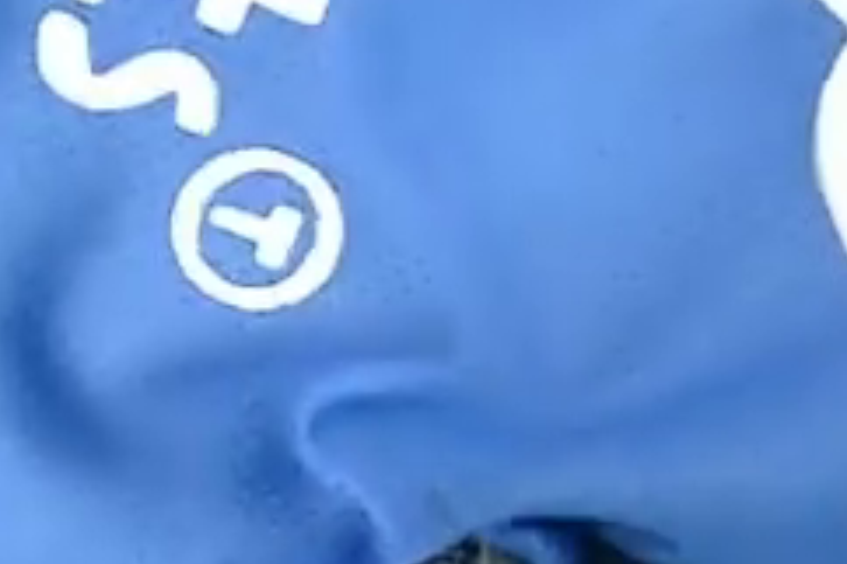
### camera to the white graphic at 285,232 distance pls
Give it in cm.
14.3 cm

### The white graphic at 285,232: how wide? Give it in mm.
16 mm

